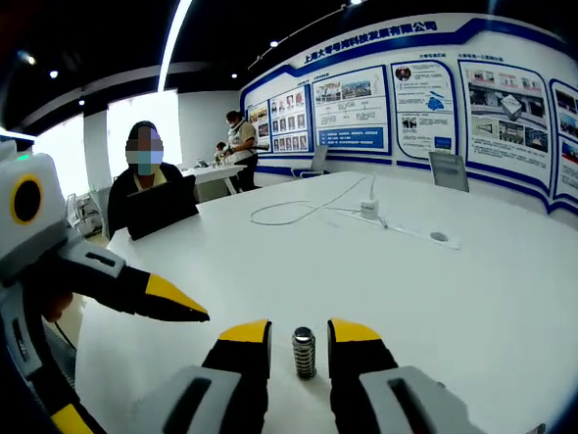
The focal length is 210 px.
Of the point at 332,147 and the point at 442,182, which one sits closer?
the point at 442,182

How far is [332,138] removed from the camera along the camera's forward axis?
8.478ft

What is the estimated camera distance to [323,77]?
2328mm

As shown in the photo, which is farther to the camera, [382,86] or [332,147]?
[332,147]

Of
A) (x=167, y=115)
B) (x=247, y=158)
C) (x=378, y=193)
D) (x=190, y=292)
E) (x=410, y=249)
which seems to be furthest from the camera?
(x=167, y=115)

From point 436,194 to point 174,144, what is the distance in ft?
14.990

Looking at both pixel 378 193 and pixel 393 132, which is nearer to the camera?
pixel 378 193

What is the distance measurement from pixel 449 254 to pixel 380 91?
223.1 cm

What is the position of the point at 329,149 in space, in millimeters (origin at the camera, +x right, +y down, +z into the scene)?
(549, -932, 2686)

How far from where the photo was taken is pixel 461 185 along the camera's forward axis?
42.09 inches

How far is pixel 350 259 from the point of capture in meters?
0.294

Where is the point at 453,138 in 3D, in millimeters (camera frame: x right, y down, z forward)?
(1500, -750, 1356)

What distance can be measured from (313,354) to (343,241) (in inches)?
9.81

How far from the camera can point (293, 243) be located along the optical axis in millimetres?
359

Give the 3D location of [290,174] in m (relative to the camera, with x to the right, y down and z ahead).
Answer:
(0.022, -0.736, 3.549)

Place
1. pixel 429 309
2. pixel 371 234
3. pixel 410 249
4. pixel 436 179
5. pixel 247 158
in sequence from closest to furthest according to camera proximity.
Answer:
pixel 429 309
pixel 410 249
pixel 371 234
pixel 436 179
pixel 247 158

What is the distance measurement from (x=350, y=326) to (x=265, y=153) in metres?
4.163

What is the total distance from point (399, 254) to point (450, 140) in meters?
1.884

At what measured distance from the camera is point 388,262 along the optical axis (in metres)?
0.274

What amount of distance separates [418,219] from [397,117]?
1910mm

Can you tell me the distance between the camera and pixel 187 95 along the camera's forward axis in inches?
140.56

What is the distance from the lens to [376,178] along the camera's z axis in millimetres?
932

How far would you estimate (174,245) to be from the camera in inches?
15.19
